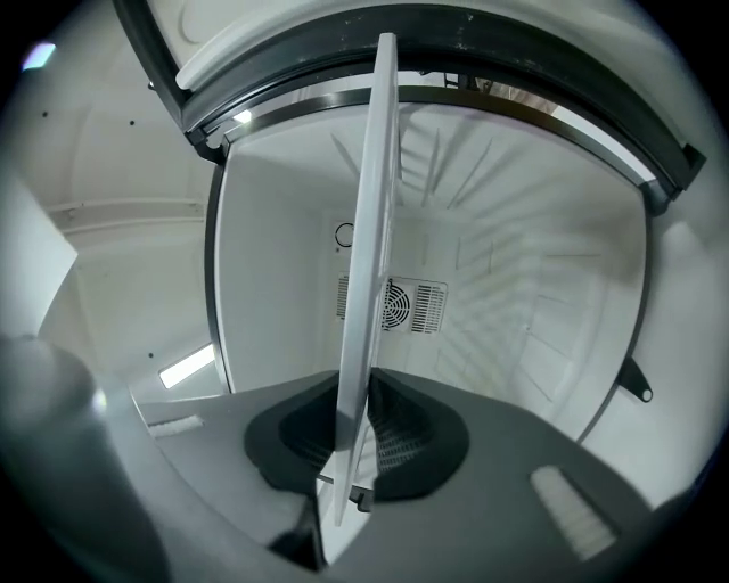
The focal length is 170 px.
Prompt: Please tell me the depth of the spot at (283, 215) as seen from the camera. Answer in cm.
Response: 20.7 cm

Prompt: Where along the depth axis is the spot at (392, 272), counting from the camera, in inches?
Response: 11.5 in

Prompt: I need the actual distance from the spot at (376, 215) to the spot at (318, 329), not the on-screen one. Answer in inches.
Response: 12.2 in

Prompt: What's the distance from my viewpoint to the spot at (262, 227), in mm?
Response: 179 mm

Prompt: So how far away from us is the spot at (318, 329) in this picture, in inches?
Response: 13.5 in

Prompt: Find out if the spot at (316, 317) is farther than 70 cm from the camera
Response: no

